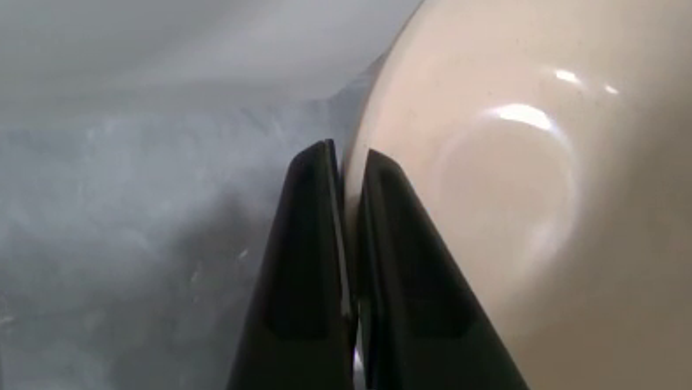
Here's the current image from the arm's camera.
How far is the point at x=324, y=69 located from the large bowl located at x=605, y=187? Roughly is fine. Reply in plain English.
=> The straight-line distance between the point at x=324, y=69 and the large bowl located at x=605, y=187 is 398 millimeters.
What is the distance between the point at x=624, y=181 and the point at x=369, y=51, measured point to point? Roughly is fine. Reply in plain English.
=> A string stretched from the point at x=624, y=181 to the point at x=369, y=51 would measure 355 millimeters.
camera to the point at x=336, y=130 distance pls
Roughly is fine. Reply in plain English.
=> The range from the camera to the point at x=336, y=130 is 806 millimeters.
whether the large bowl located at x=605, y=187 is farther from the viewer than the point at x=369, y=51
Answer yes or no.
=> No.
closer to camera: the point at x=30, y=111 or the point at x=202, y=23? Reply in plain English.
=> Comparing the point at x=30, y=111 and the point at x=202, y=23, the smaller distance from the camera belongs to the point at x=202, y=23.
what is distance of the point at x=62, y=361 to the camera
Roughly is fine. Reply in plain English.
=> The depth of the point at x=62, y=361 is 699 millimeters.
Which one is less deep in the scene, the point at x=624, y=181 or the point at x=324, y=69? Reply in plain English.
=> In this photo, of the point at x=624, y=181 and the point at x=324, y=69, the one closer to the camera is the point at x=624, y=181.
